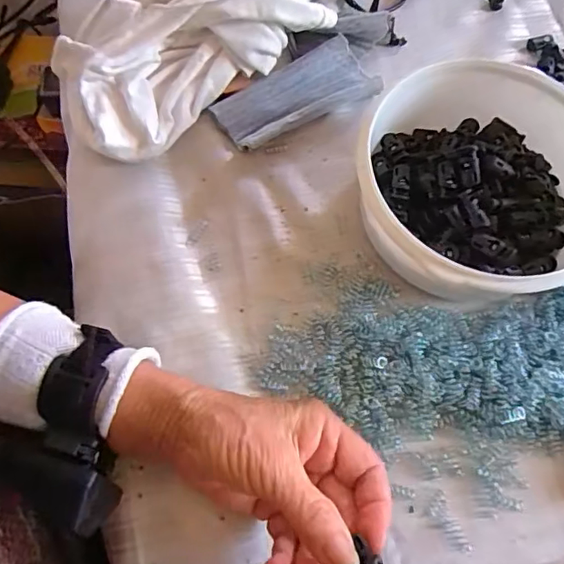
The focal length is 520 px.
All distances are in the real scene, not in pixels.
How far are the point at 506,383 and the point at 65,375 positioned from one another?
261 mm

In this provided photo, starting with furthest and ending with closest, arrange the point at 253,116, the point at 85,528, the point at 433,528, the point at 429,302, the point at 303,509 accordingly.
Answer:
1. the point at 253,116
2. the point at 429,302
3. the point at 433,528
4. the point at 85,528
5. the point at 303,509

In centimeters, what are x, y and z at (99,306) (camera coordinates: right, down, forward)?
(-12.6, 1.5, 36.0)

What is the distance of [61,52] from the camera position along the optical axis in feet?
1.34

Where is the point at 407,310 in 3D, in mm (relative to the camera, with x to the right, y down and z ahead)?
(84, 18, 356)

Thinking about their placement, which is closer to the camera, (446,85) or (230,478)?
(230,478)

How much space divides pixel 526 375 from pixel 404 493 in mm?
104

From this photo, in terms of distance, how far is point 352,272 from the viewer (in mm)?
365

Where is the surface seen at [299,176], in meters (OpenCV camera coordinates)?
(0.014, -0.083, 0.396)

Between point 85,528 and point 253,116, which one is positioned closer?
point 85,528

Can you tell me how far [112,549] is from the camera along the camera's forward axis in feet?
1.06

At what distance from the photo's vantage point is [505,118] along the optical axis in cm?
37.4

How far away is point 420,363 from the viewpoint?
13.33 inches

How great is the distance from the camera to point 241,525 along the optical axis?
0.32m

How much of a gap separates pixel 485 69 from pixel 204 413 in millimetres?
285

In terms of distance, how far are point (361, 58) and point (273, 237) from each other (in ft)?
0.60

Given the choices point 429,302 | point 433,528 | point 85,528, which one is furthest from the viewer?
point 429,302

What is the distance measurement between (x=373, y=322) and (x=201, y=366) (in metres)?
0.12

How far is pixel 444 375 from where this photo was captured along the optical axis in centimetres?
33.6

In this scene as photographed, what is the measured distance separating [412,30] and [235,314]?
29.7cm

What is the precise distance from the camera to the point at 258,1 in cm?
37.0

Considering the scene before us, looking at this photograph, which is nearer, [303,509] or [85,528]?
[303,509]

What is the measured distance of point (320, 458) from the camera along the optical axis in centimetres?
29.2
